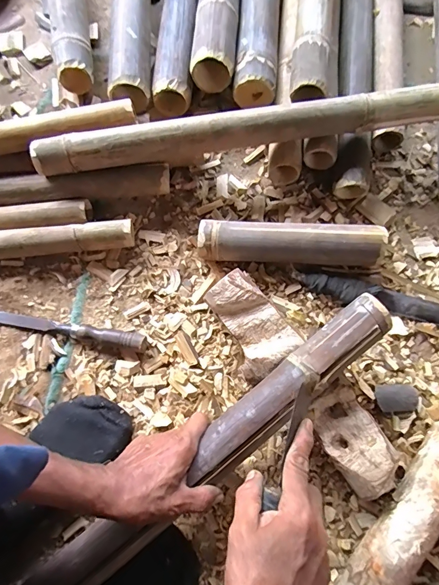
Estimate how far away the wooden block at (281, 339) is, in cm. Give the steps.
Edge pixels: (211, 287), (392, 488)
True span ≈ 36.7 cm
Span in pixels = sqrt((392 - 211)^2 + (488 - 287)^2) = 270 px
Focal length ≈ 370 px
Depth = focal length * true span / span in pixels = 370 * 36.7 / 270 = 50.3 cm
